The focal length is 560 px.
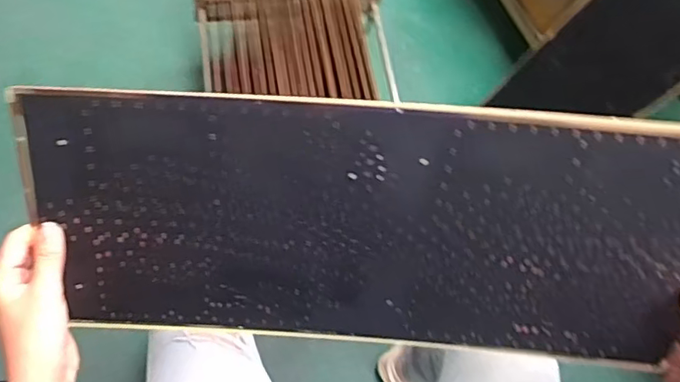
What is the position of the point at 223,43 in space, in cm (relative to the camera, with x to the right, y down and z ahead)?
(-23.4, -29.4, 106.3)

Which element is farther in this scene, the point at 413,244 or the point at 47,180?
the point at 413,244

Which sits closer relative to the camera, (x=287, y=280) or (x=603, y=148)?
(x=603, y=148)

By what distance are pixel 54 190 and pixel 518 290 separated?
38.0cm

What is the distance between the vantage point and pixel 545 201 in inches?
17.71

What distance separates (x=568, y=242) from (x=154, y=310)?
0.34m

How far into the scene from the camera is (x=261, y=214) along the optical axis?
1.429ft

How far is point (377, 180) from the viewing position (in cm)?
42.8

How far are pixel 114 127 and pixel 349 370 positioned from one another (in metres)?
0.86

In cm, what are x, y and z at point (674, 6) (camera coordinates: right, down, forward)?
(51.0, -29.2, 94.7)

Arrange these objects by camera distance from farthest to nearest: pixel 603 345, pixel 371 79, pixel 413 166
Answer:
pixel 371 79
pixel 603 345
pixel 413 166

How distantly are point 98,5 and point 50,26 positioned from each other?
136mm

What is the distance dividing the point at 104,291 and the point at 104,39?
1.10m

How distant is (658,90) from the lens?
40.92 inches

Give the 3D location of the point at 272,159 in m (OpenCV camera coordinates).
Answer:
(-0.052, -0.024, 0.409)

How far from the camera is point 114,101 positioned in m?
0.36

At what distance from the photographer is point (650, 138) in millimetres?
429

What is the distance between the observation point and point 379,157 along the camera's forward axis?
419 millimetres

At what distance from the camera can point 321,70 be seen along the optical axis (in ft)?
3.53

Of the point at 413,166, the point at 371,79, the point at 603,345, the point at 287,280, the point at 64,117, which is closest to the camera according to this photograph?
the point at 64,117

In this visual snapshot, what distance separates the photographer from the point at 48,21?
4.349ft

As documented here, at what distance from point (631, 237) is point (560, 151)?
100 millimetres
